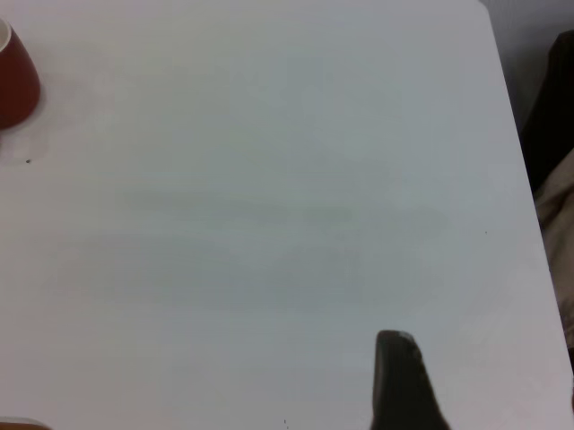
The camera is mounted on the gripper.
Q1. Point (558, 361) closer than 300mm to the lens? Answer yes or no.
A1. no

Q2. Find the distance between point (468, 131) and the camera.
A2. The depth is 601mm.

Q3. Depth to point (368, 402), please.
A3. Its depth is about 453mm.

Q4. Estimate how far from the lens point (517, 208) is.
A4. Looks like 557mm.

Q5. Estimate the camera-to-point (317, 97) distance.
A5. Around 609mm.

